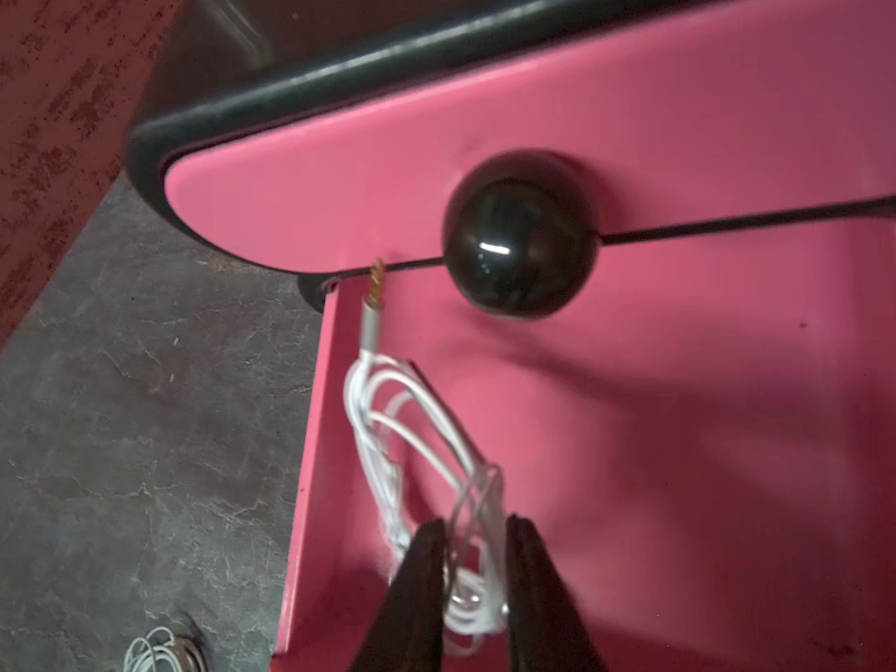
width of the round black knob in scene (inches): 1.1
